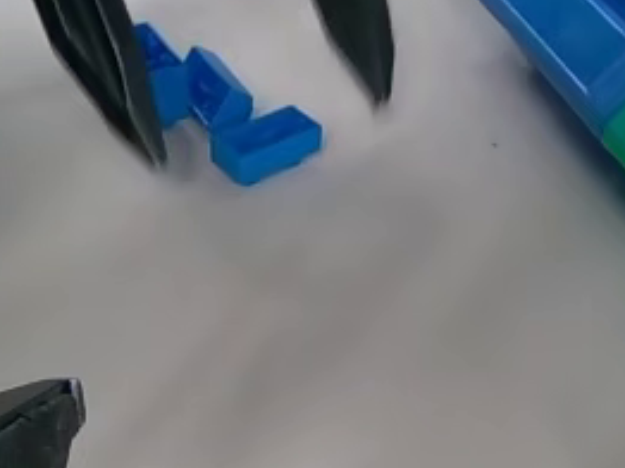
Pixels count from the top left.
Figure out the depth difference between point <454, 63> and the closer point <580, 414>
I'd say 5.0 in.
How far away does point <141, 440> sit from the point where this was shot?
8.3 in.
please estimate depth for point <230, 220>
It's 10.9 in away.
Depth of point <151, 244> from the viewer?
It's about 10.5 in away.
Tell me how far into the scene point <490, 271> sits, measured from the camera.
10.4 in, roughly.
At what distance from the camera does point <487, 361> appear?
That's 9.3 in.
